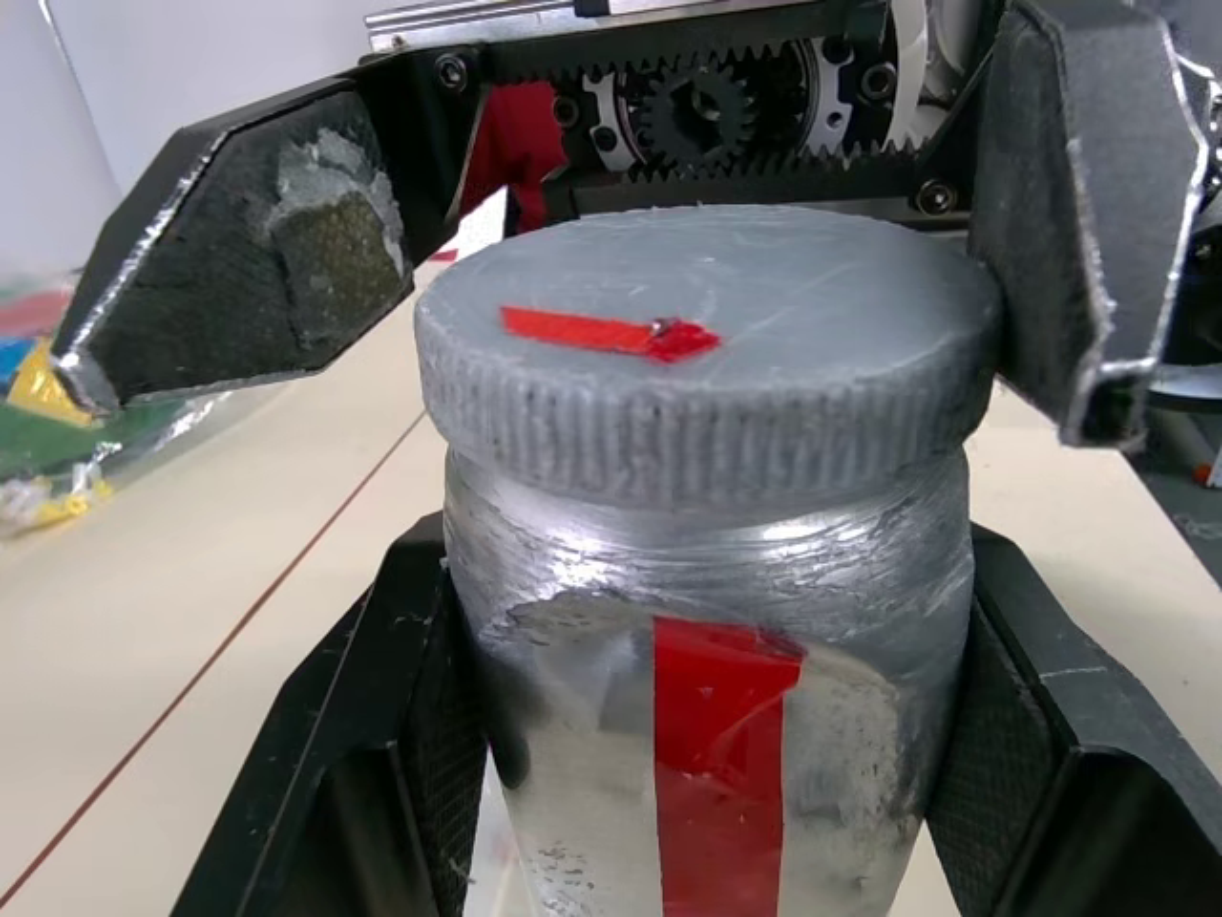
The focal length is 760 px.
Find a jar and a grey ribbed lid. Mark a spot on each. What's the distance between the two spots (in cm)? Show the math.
Jar: at (711, 549), depth ≈ 5.6 cm
Grey ribbed lid: at (531, 411), depth ≈ 5.4 cm
Offset in the image plane ≈ 1.6 cm
Depth offset = 5.6 - 5.4 = 0.2 cm
Total distance = √(offset in the image plane² + depth offset²) = √(1.6² + 0.2²) = 1.6 cm
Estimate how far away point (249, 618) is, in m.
0.30
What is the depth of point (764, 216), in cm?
7.7
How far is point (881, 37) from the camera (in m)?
0.09
